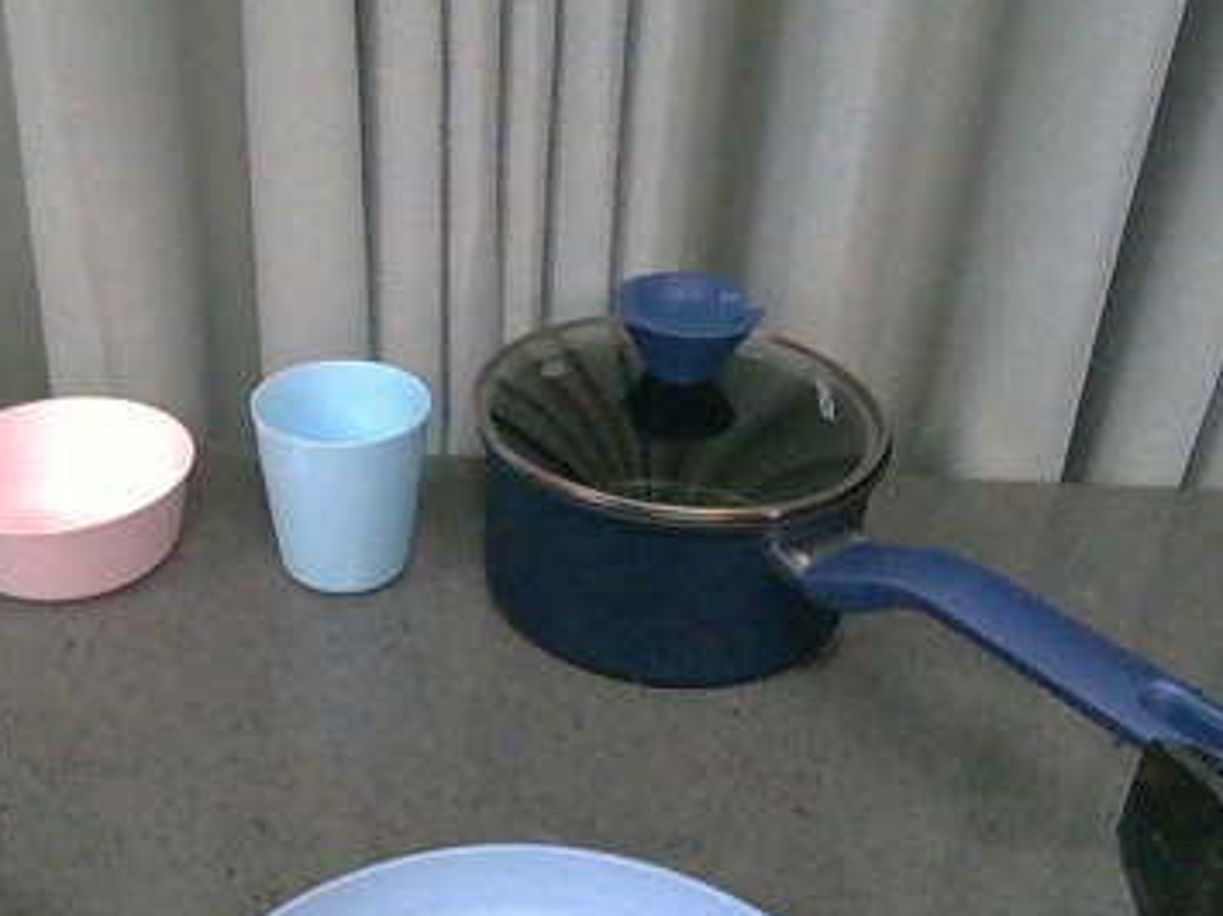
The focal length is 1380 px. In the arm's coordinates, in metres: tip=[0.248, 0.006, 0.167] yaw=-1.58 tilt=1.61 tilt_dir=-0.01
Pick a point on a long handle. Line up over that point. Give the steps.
Long handle: pixel (856, 576)
Spot straight below the gripper: below the picture
Offset right in the picture ≈ 0.130 m
Offset up in the picture ≈ 0.322 m
Picture right, in the arm's axes = (cos(yaw), sin(yaw)) = (cos(-1.58), sin(-1.58)) = (-0.009, -1.000)
Picture up, in the arm's axes = (-sin(yaw), cos(yaw)) = (1.000, -0.009)
Move = offset right * picture right + offset up * picture up = 0.130 * (-0.009, -1.000) + 0.322 * (1.000, -0.009) = (0.321, -0.133) m
New position = tip + move = (0.248, 0.006) + (0.321, -0.133) = (0.569, -0.127) m
Length of the move = sqrt(0.321^2 + (-0.133)^2) = 0.347 m
Already lined up (within 0.02 m)? 0.347 >= 0.02, so no
